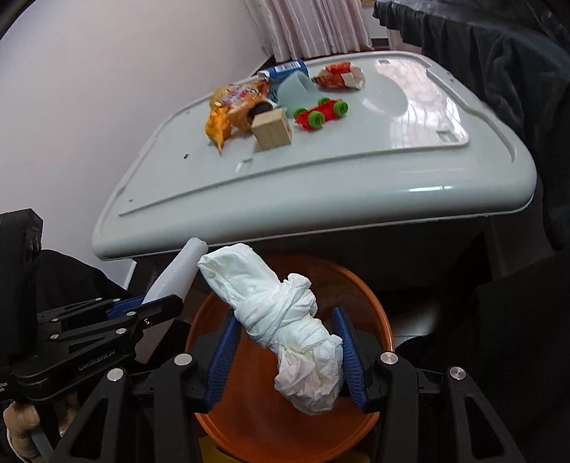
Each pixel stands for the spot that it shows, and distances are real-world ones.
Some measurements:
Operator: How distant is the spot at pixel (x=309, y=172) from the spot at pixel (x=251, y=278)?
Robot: approx. 143 mm
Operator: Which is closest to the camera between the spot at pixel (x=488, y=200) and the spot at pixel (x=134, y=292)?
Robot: the spot at pixel (x=488, y=200)
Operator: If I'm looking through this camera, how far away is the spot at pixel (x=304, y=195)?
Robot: approx. 203 mm
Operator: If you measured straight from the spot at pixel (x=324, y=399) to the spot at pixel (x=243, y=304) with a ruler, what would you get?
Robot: approx. 56 mm
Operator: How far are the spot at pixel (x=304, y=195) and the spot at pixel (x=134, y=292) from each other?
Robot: approx. 715 mm
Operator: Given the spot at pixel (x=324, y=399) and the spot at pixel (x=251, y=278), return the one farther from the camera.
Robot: the spot at pixel (x=251, y=278)
